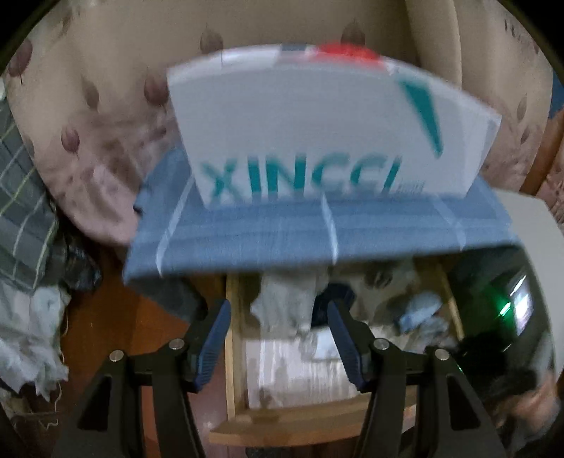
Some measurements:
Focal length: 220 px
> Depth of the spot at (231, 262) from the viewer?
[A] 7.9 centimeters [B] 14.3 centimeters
[B]
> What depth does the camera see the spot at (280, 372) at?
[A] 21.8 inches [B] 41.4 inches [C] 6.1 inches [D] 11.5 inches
[D]
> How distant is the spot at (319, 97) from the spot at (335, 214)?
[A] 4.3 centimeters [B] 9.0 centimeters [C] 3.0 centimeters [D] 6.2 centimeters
[B]
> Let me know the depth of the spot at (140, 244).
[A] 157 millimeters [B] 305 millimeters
[A]
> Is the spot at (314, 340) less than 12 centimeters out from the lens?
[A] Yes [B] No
[B]
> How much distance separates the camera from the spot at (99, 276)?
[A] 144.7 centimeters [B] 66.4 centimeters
[B]
